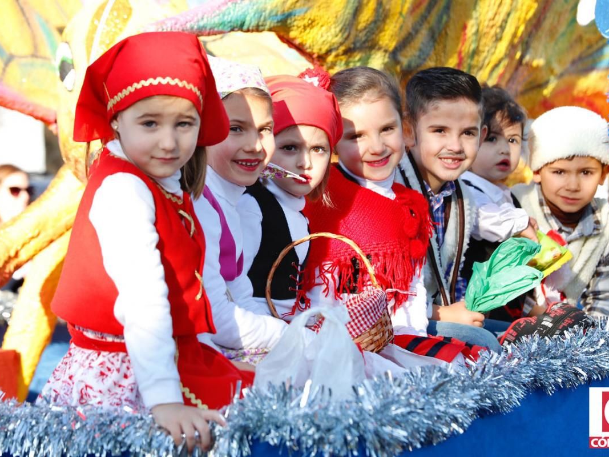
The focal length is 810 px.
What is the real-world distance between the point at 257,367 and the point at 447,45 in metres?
2.13

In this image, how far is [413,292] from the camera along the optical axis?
7.30 ft

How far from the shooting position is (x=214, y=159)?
1807 mm

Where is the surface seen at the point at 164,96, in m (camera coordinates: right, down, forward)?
(-0.24, -0.23, 1.41)

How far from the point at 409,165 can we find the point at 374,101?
345 millimetres

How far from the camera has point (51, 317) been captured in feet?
10.7

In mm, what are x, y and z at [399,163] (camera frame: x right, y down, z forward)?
(290, -198, 2476)

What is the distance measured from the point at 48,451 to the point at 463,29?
2506 millimetres

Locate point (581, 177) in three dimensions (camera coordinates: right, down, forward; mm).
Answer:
(935, -171, 2719)

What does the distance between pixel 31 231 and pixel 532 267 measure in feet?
6.37

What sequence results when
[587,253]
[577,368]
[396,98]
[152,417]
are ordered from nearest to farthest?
[152,417]
[577,368]
[396,98]
[587,253]

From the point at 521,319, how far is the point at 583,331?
20 cm

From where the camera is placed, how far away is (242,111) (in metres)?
1.76

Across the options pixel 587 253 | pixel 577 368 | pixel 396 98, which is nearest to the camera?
pixel 577 368

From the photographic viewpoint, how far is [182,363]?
1465 mm

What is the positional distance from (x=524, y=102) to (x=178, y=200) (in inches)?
107

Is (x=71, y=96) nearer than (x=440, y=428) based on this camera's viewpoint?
No

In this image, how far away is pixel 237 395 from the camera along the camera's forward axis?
4.47ft

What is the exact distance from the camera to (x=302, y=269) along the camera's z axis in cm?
210

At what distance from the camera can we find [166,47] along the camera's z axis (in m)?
1.44

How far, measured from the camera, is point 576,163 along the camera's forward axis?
271cm

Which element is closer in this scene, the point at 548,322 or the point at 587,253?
the point at 548,322

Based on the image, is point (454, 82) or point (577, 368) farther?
point (454, 82)
